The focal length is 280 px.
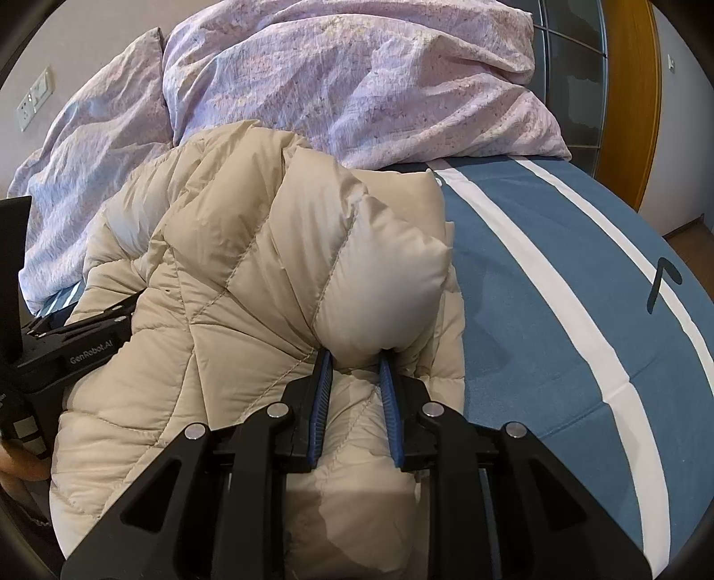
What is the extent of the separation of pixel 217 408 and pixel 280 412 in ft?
0.119

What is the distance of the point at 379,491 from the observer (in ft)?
0.209

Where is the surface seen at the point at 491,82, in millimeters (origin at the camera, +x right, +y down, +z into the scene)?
(176, -269, 249)

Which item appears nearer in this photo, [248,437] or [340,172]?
[248,437]

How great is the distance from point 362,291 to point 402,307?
14mm

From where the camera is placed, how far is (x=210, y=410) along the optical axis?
0.088 m

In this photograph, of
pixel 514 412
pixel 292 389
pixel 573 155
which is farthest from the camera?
pixel 573 155

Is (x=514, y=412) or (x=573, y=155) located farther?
(x=573, y=155)

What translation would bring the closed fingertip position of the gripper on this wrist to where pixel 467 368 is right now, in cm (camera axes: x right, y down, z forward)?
(5.8, 0.5, 0.5)

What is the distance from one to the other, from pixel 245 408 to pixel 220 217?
0.249 ft

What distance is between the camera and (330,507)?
0.197 ft

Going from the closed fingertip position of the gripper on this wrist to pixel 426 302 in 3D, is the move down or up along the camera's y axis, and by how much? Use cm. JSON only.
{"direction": "up", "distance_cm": 3.2}

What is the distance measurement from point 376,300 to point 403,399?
0.111 feet

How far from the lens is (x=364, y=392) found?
0.102 meters

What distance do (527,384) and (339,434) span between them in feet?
0.335

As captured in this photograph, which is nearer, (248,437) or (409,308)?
(248,437)

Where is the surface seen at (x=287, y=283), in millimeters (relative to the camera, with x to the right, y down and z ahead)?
(-26, -3, 103)

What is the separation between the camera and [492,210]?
228 mm

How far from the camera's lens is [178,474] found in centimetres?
4.9

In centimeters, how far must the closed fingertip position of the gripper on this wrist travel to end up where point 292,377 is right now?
3.4

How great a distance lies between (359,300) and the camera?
92 mm

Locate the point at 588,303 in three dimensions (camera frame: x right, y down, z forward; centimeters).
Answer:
(16.1, 0.9, 14.0)

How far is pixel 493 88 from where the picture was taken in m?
0.251

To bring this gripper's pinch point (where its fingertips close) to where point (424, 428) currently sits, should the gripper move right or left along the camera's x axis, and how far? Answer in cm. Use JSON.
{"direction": "right", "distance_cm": 1.9}

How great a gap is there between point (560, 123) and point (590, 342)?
3.967 feet

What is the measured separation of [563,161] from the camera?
0.302 metres

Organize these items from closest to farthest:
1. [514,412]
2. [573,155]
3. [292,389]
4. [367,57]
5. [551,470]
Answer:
1. [551,470]
2. [292,389]
3. [514,412]
4. [367,57]
5. [573,155]
